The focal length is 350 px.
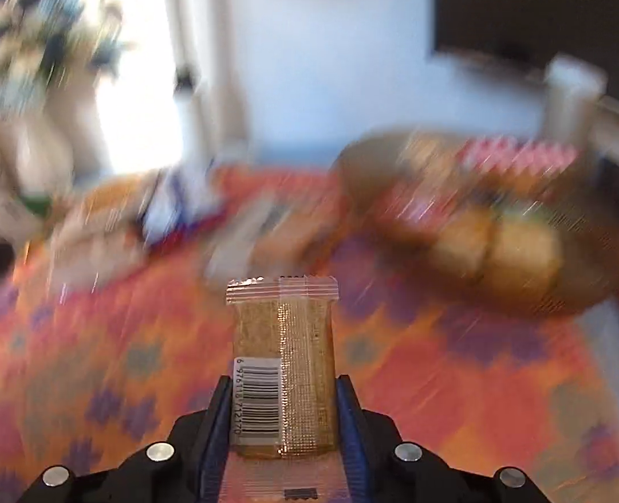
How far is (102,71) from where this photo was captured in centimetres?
41.6

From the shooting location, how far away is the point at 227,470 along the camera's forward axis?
0.315 ft

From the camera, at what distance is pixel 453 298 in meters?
0.256

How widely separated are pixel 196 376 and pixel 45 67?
474 mm

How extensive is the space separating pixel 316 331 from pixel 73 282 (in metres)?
0.255

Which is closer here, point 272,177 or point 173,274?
point 173,274

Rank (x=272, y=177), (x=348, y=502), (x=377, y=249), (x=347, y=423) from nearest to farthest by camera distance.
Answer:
(x=347, y=423) → (x=348, y=502) → (x=377, y=249) → (x=272, y=177)

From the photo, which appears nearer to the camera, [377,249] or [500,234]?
[500,234]

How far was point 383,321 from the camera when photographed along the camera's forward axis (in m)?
0.241

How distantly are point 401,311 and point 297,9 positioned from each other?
0.414 metres

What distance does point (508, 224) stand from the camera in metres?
0.271

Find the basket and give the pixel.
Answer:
(591, 242)

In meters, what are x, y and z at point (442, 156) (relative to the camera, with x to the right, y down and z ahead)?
(0.117, -0.086, 0.289)

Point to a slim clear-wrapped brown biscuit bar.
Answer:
(283,373)

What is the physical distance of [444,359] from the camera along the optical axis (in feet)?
0.701

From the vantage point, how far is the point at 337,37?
431mm

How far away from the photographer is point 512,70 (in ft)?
1.172

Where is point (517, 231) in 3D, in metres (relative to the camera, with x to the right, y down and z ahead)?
(0.175, -0.022, 0.262)

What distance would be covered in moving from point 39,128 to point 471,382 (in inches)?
24.24
